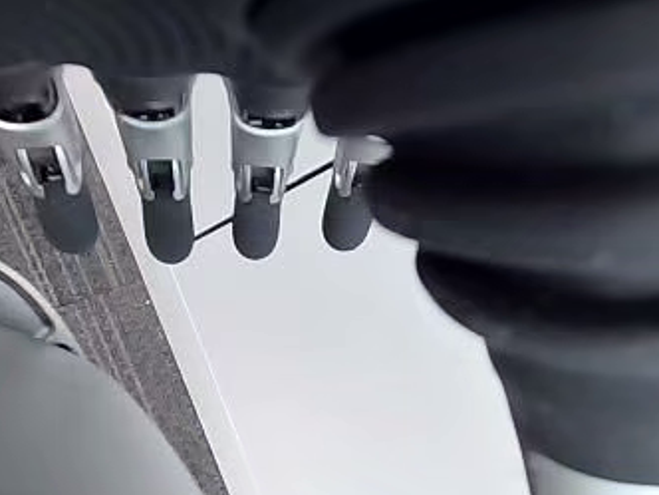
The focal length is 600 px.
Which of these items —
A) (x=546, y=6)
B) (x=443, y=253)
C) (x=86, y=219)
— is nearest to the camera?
(x=546, y=6)

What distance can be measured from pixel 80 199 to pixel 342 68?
0.11 metres

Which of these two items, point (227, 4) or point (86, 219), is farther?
point (86, 219)

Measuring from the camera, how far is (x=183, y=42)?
3.01 inches

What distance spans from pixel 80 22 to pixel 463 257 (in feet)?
0.18

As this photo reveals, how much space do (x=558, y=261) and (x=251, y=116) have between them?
9.3 cm

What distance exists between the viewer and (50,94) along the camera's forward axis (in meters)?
0.12

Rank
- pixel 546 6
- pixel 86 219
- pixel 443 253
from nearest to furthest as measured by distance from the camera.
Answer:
pixel 546 6 < pixel 443 253 < pixel 86 219

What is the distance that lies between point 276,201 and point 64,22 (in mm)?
93

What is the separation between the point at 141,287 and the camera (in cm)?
63.4

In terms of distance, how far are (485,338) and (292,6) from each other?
4.0cm

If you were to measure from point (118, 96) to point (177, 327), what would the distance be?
20.87 inches

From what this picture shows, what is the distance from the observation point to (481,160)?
0.06 meters

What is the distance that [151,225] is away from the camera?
0.599ft

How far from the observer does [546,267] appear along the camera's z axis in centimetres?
5.9

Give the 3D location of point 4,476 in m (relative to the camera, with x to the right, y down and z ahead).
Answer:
(-0.075, 0.053, 0.132)

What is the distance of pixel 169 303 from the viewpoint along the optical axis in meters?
0.64

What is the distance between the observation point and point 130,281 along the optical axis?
2.059ft

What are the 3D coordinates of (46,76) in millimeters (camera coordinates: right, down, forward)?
(-50, -30, 109)

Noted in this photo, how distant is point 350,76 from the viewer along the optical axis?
0.209 feet

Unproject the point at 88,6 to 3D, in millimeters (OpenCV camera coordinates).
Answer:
(-28, -28, 73)

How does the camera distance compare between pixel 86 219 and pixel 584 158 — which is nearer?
pixel 584 158

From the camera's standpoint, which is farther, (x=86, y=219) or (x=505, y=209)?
(x=86, y=219)
